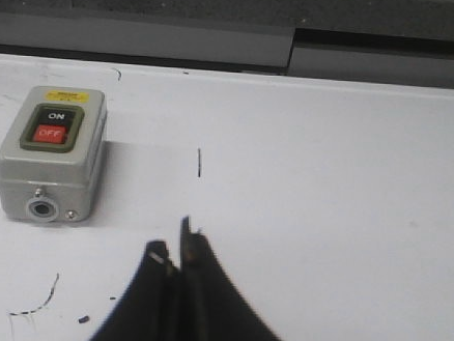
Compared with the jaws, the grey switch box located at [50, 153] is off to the left.
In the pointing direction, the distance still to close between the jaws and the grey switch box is 7.4 in.
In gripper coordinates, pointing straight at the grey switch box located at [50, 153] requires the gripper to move down.
